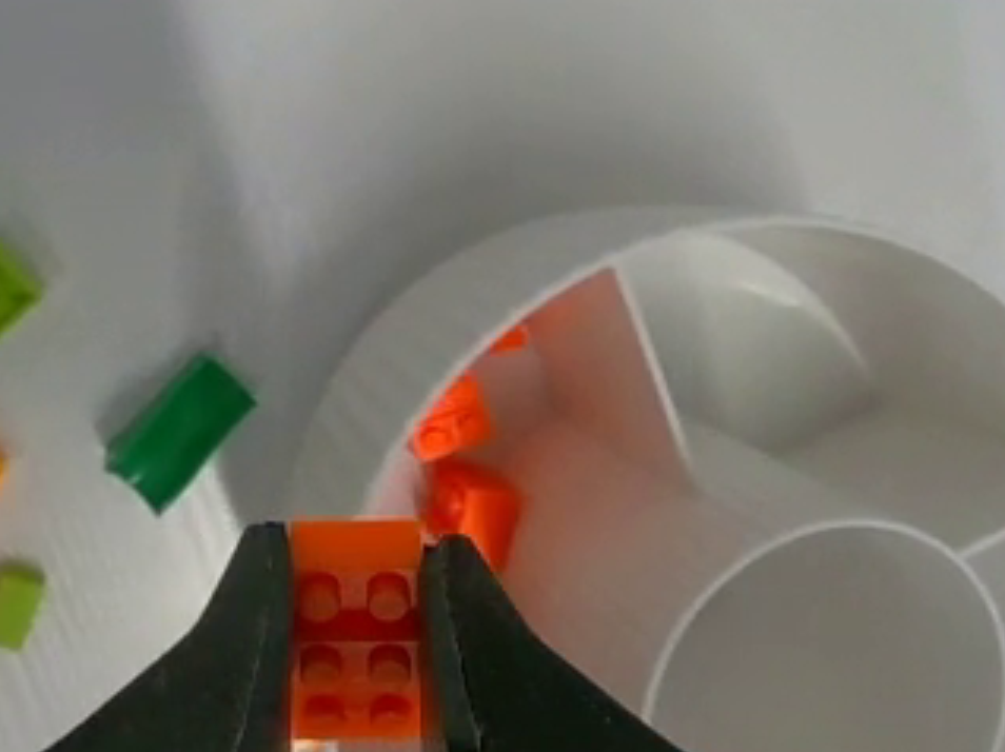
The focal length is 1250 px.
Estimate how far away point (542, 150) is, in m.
0.28
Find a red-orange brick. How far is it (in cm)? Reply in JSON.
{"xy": [358, 668], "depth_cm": 14.0}
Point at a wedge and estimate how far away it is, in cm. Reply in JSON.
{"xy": [456, 469], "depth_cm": 25.4}
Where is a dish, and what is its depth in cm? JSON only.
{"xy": [842, 374], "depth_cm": 28.4}
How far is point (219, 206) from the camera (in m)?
0.27
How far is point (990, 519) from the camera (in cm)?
21.9
